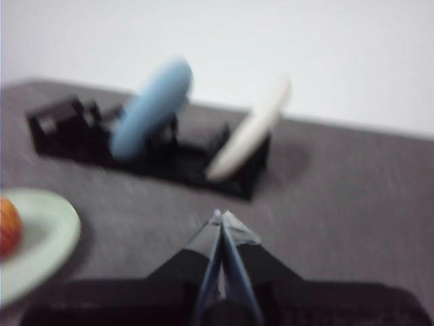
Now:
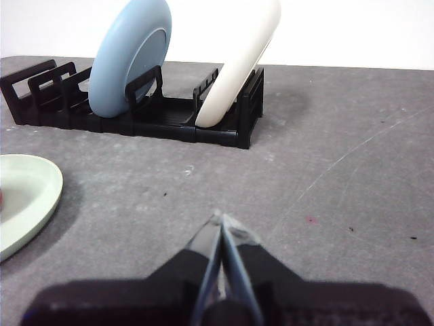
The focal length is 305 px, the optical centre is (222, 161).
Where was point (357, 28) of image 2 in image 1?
[359, 91]
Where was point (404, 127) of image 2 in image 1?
[397, 192]
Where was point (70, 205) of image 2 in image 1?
[81, 244]
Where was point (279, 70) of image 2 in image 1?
[284, 124]
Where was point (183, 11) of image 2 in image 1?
[200, 61]
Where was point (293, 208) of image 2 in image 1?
hidden
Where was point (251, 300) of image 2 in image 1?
on the gripper
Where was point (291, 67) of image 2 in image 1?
[296, 120]
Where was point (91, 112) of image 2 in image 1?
[108, 153]
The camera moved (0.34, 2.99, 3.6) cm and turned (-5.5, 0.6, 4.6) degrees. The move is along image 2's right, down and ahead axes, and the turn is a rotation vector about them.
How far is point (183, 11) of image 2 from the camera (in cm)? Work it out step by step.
Same point in image 1: (200, 61)
Lens distortion: small
Corrected for the turn = (200, 61) rotated by (5.5, -0.6, -4.6) degrees = (186, 30)
Disparity in y = 30 - 11 = 19 px
Pixels from centre = 30 - 161 = -131 px
Depth = (focal length * move down - pixels from centre * move ahead) / disparity = (305 * 2.99 - (-131) * 3.6) / 19 = (911.95 - (-471.6)) / 19 = 1383.55 / 19 = 72.8 cm
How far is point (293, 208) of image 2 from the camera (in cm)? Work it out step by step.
Same point in image 1: hidden, so can't triangulate
Depth by eye: about 31.8 cm
